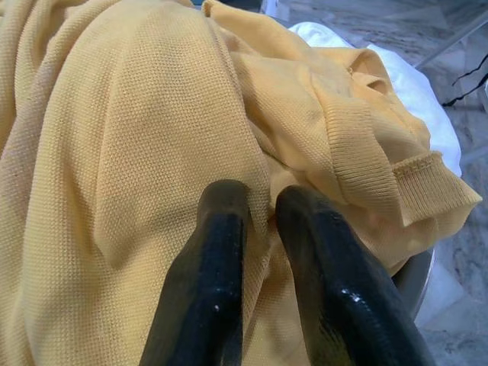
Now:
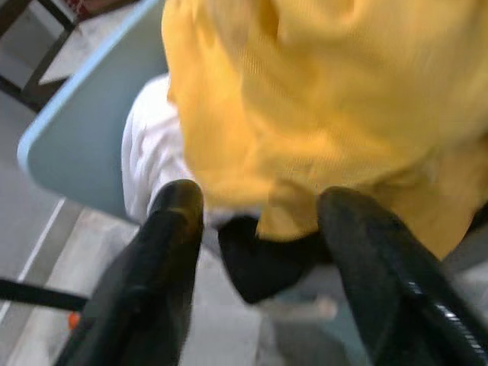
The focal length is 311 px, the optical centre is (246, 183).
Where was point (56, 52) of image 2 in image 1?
out of view
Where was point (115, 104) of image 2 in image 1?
out of view
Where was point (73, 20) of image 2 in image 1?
out of view
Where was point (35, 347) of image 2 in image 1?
out of view
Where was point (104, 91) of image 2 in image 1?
out of view
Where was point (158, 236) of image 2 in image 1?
on the gripper
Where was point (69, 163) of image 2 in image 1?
out of view
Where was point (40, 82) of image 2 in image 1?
out of view
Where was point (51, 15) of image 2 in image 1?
out of view
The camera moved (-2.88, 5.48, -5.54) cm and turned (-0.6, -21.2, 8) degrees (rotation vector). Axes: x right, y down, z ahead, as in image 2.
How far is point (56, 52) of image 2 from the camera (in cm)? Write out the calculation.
In image 1: out of view, so can't triangulate
Depth: about 91.9 cm
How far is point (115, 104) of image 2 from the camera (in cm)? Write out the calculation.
In image 1: out of view, so can't triangulate
Depth: about 33.1 cm
